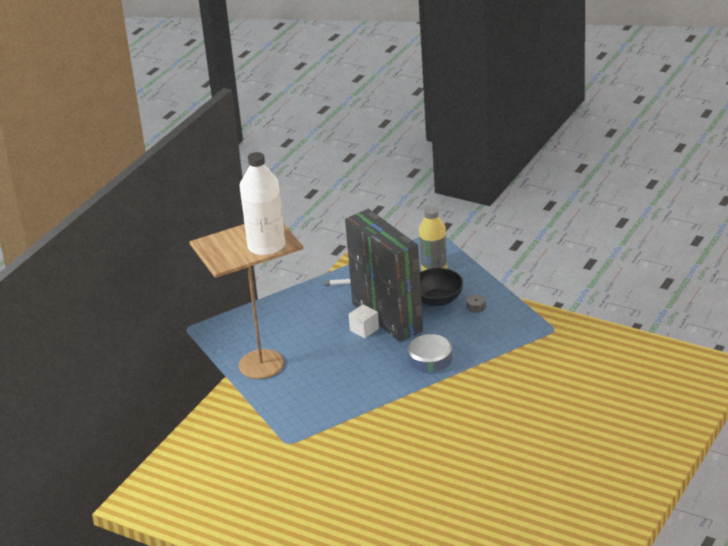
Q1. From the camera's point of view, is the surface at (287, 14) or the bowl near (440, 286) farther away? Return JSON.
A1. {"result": "surface at (287, 14)"}

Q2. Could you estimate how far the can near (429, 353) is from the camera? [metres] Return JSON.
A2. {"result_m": 3.34}

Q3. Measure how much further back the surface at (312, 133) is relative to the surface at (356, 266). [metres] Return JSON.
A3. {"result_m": 2.50}

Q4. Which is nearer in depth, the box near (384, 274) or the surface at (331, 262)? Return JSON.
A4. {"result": "box near (384, 274)"}

